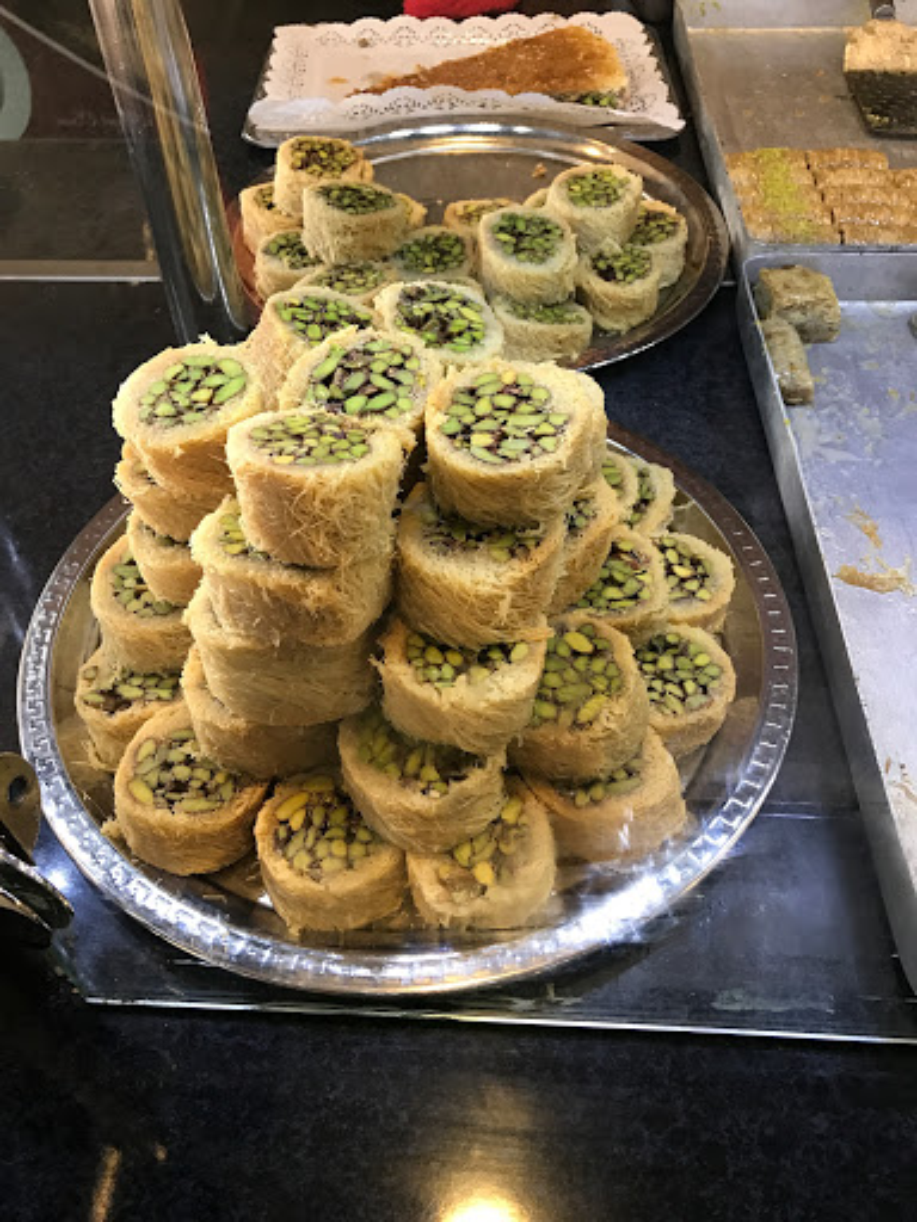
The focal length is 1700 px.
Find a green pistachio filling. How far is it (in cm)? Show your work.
Position in the image: (505, 418)
Edge pixels: (445, 416), (569, 421)
Size in pixels = √((569 − 445)² + (421 − 416)²) = 124 px
True size ≈ 4.9 cm
Distance from the camera = focal length × true size / size in pixels = 1700 × 4.9 / 124 = 67.2 cm
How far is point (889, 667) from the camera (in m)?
0.907
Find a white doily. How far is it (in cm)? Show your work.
Position in the image: (411, 46)
Edge pixels: (263, 79), (655, 70)
Size in pixels = √((655 − 263)² + (79 − 70)²) = 392 px
True size ≈ 31.3 cm
Distance from the camera = focal length × true size / size in pixels = 1700 × 31.3 / 392 = 135.7 cm
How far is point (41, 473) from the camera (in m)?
0.978
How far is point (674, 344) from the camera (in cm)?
110.3
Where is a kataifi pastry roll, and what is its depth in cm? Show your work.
Position in the image: (287, 588)
Edge pixels: (197, 562), (380, 614)
Size in pixels = √((380 − 197)² + (614 − 562)²) = 190 px
True size ≈ 7.3 cm
Distance from the camera = focal length × true size / size in pixels = 1700 × 7.3 / 190 = 65.3 cm
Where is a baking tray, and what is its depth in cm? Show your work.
Position in the image: (414, 953)
Edge pixels: (56, 831), (779, 760)
Size in pixels = √((779 − 56)² + (831 − 760)²) = 726 px
True size ≈ 32.2 cm
Distance from the camera = focal length × true size / size in pixels = 1700 × 32.2 / 726 = 75.4 cm
